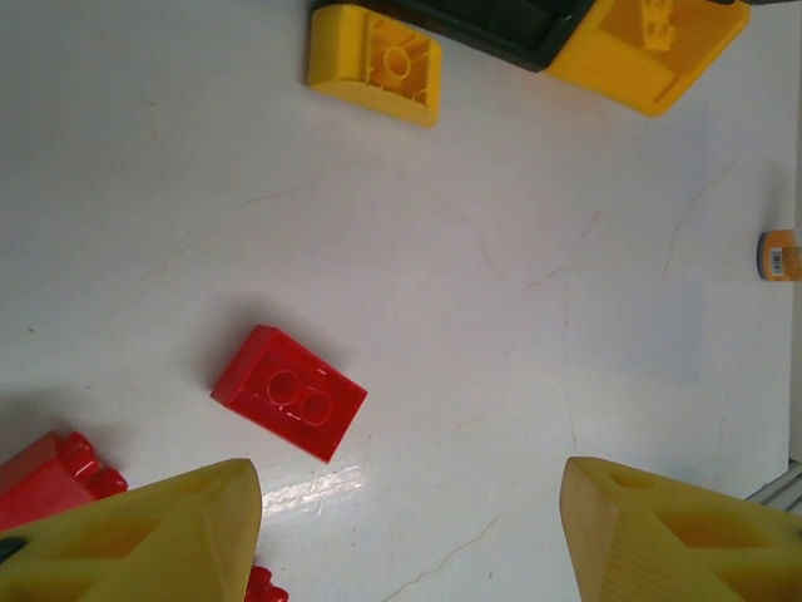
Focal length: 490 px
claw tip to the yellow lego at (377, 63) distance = 6.7in
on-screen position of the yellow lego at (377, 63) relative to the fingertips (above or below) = above
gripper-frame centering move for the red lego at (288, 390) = 1.7in left / 1.4in down
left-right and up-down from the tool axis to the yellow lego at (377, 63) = 0.5in left / 2.8in up
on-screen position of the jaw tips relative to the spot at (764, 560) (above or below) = above
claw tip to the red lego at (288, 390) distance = 3.7in
